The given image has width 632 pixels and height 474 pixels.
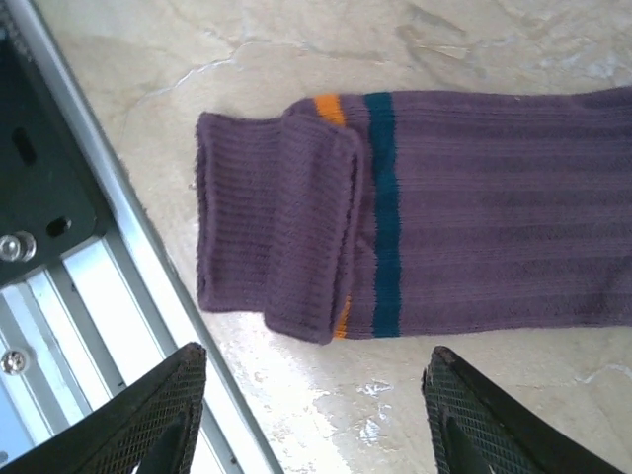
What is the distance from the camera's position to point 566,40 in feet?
0.480

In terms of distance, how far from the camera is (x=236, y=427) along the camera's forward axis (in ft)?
0.535

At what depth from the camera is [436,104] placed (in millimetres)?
142

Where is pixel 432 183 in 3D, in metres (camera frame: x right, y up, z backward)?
(0.043, 0.019, -0.143)

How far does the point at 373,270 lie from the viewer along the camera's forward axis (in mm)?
146

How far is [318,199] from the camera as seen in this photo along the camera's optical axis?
13.5 cm

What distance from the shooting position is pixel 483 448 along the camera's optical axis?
67 mm

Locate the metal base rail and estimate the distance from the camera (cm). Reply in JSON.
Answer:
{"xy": [69, 296], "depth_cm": 16.8}

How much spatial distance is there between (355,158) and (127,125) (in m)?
0.099

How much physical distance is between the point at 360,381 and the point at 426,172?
0.087 meters

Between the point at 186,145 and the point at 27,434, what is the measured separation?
144 millimetres

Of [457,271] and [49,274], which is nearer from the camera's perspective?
[457,271]

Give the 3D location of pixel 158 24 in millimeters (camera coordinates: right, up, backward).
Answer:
(-64, 87, -159)

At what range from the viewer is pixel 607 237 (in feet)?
0.452

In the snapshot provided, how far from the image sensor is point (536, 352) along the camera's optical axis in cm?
15.1

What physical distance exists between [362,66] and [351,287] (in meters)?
0.087

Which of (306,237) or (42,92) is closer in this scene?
(306,237)
